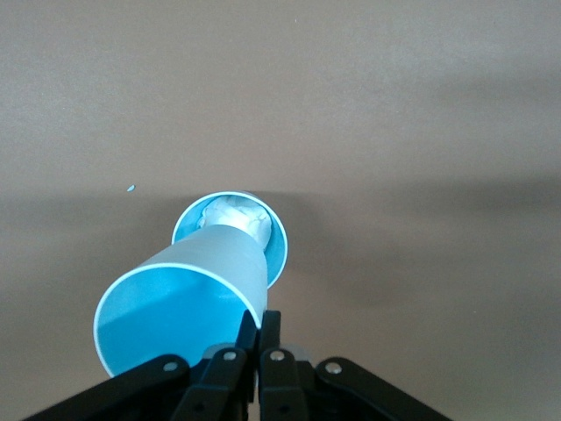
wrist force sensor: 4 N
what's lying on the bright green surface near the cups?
surface is greyish brown, not green; a tiny blue-white speck
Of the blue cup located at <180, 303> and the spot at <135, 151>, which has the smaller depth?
the blue cup located at <180, 303>
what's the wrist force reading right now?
4 N
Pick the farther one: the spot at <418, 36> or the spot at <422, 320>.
the spot at <422, 320>
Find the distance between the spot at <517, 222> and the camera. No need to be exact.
32 cm
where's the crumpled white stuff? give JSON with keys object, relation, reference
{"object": "crumpled white stuff", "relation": "in", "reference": "rear cup"}
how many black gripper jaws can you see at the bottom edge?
two
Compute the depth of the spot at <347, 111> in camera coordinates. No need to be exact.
29 cm
